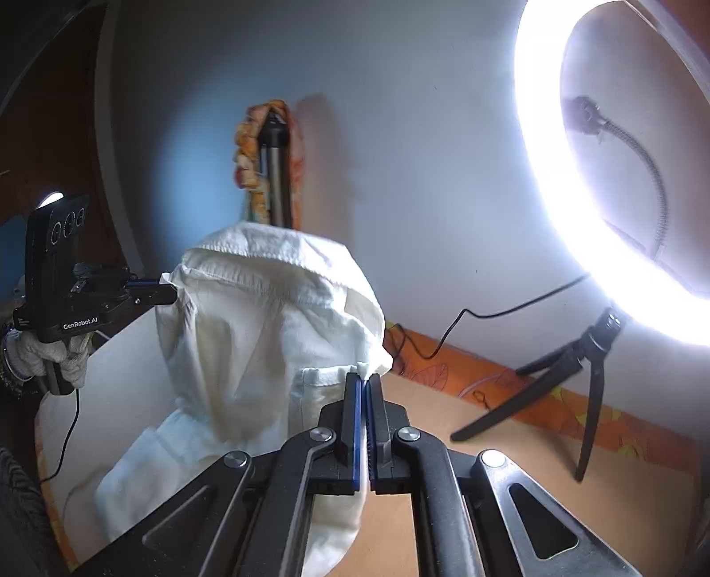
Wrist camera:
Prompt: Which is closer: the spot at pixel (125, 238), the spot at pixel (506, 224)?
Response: the spot at pixel (506, 224)

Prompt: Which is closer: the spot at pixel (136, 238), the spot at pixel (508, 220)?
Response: the spot at pixel (508, 220)

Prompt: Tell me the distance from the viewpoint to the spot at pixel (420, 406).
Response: approx. 30.8 centimetres

